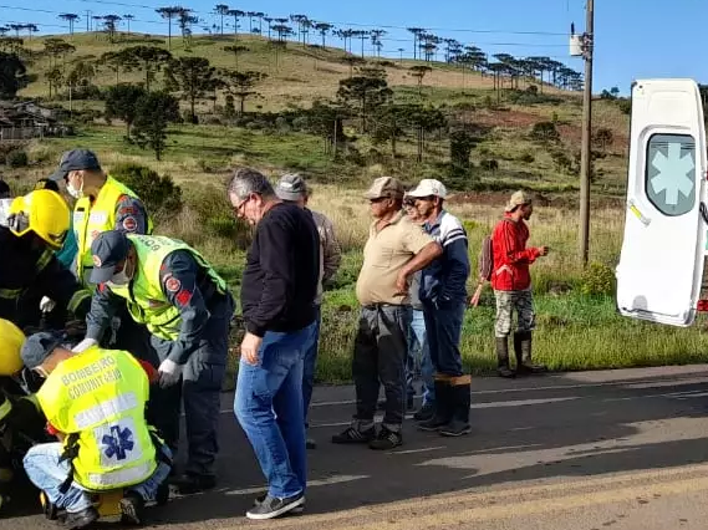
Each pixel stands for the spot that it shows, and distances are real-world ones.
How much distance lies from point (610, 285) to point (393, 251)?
12.4 metres

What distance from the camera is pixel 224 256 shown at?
2254cm

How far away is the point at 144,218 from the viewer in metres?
6.87

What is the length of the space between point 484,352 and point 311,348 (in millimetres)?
5286

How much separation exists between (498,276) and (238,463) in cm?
406

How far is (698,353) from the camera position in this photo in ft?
39.0

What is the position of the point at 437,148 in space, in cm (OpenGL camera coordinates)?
(531, 738, -7576)

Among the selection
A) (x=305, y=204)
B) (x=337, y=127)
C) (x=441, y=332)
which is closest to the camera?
(x=305, y=204)

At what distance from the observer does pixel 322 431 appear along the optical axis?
25.9 ft

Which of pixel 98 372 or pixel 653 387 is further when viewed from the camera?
pixel 653 387

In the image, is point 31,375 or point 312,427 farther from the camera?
point 312,427

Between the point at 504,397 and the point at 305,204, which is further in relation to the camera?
the point at 504,397

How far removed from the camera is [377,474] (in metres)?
6.69

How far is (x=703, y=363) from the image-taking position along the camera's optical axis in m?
11.6

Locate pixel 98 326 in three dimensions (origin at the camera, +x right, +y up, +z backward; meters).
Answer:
(-1.28, -0.31, -6.16)

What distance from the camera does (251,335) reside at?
5622 mm

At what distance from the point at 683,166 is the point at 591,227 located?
23.1 metres

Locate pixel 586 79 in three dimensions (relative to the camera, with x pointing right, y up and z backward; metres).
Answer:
(4.87, 3.89, -24.75)

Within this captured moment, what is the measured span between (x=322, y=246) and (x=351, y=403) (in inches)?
59.2

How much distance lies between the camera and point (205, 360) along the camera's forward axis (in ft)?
20.4

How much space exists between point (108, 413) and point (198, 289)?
3.16 ft

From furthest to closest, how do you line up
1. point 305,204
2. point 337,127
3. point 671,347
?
point 337,127 → point 671,347 → point 305,204

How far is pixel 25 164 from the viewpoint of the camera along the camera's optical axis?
52916 mm
